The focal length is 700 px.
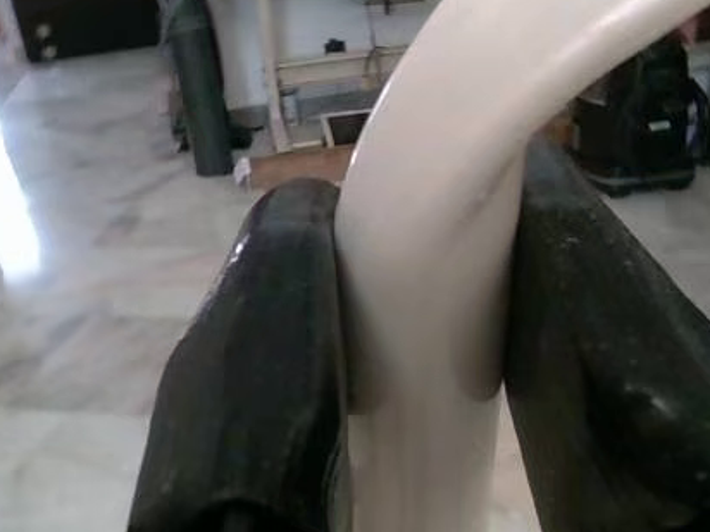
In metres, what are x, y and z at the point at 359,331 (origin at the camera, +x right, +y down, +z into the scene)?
(0.000, 0.007, 0.079)

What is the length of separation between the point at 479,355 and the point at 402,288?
0.045 ft

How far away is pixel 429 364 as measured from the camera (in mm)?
77

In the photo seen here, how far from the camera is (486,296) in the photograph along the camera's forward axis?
0.238ft

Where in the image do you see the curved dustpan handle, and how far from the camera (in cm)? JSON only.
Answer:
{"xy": [473, 171], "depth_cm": 6.3}

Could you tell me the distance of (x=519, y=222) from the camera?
74 millimetres

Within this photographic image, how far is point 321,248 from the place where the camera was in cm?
7.6

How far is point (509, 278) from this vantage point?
0.241ft

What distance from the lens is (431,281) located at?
7.0 centimetres

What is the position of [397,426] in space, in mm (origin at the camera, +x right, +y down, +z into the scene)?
(5, 19, 86)

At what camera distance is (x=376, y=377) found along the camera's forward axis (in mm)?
81

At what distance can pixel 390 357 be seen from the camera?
78 millimetres
